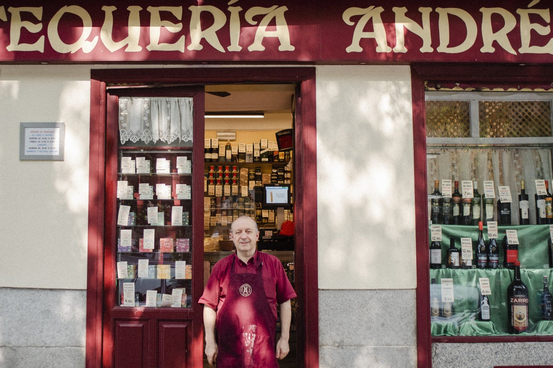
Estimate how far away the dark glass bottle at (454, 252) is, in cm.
550.4
